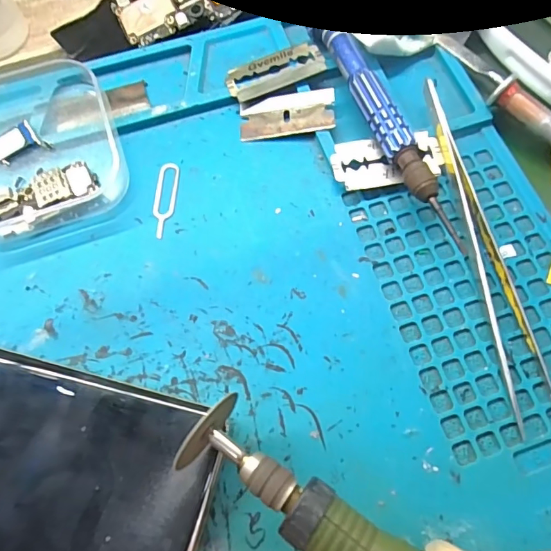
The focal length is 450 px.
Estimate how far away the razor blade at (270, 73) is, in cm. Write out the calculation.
Opposite edges: (228, 90), (322, 53)
True size parallel to the image plane ≈ 4.3 cm
Apparent size = √((322 - 228)² + (90 - 53)²) = 101 px
Depth = focal length · true size / apparent size = 450 · 4.3 / 101 = 19.2 cm
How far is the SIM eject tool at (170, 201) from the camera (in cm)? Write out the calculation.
Opposite edges: (171, 162), (158, 239)
True size parallel to the image plane ≈ 3.0 cm
Apparent size = √((171 - 158)² + (239 - 162)²) = 78 px
Depth = focal length · true size / apparent size = 450 · 3.0 / 78 = 17.3 cm
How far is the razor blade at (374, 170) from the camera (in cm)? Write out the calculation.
Opposite edges: (331, 169), (441, 153)
True size parallel to the image plane ≈ 4.3 cm
Apparent size = √((441 - 331)² + (169 - 153)²) = 111 px
Depth = focal length · true size / apparent size = 450 · 4.3 / 111 = 17.4 cm
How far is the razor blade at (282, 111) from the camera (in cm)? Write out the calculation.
Opposite edges: (240, 125), (333, 110)
True size parallel to the image plane ≈ 3.8 cm
Apparent size = √((333 - 240)² + (125 - 110)²) = 94 px
Depth = focal length · true size / apparent size = 450 · 3.8 / 94 = 18.2 cm
